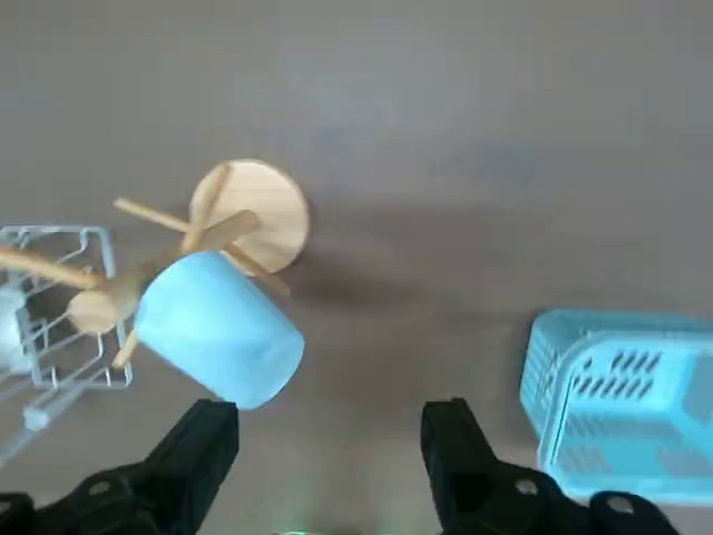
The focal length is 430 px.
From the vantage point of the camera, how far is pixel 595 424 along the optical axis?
0.609m

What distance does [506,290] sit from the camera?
0.587 m

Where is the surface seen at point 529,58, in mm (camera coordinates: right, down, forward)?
(201, -253, 506)

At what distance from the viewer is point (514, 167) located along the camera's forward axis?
0.541 metres

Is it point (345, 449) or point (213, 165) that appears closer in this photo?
point (213, 165)

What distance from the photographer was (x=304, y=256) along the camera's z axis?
57.3cm

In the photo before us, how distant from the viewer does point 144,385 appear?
0.626 m

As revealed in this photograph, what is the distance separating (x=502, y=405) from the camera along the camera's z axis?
0.638 meters

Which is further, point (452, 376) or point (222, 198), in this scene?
point (452, 376)

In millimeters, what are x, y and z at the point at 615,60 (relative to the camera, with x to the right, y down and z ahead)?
(304, -251, 507)

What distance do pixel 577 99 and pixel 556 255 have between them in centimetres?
19.5

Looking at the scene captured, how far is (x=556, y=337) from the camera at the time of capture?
0.516 metres

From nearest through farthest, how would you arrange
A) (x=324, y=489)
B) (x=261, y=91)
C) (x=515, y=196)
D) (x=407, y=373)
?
1. (x=261, y=91)
2. (x=515, y=196)
3. (x=407, y=373)
4. (x=324, y=489)

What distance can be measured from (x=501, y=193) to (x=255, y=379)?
16.38 inches

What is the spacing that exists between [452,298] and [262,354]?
1.258 feet

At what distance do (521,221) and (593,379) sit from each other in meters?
0.265

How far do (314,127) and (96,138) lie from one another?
10.69 inches

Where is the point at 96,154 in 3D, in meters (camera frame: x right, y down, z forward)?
(-0.330, -0.147, 0.534)

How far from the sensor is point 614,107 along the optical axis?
1.711 ft

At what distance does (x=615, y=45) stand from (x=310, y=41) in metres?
0.358

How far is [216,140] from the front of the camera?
53.1 cm

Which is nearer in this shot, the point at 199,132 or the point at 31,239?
the point at 199,132

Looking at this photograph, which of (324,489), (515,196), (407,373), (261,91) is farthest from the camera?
(324,489)
